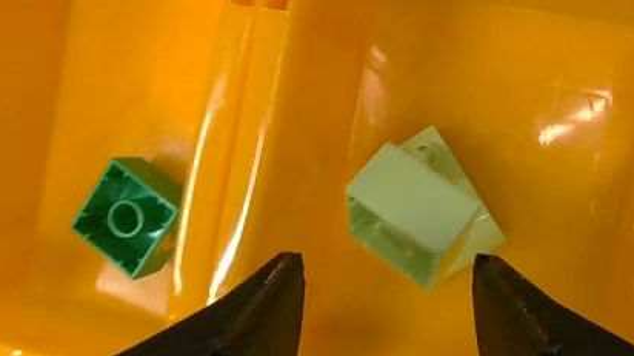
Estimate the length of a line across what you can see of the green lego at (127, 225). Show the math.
Real size ~ 3.4 cm
Opposite edges: (107, 256), (162, 174)
Size in the image = sqrt((162 - 107)**2 + (256 - 174)**2) = 99 px
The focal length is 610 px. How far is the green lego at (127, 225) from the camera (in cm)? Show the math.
Depth = focal length * real size / size in the image = 610 * 3.4 / 99 = 20.9 cm
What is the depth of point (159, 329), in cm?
23.2
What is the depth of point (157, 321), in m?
0.235
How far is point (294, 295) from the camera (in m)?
0.143
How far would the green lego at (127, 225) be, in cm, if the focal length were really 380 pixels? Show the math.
Depth = focal length * real size / size in the image = 380 * 3.4 / 99 = 13.1 cm
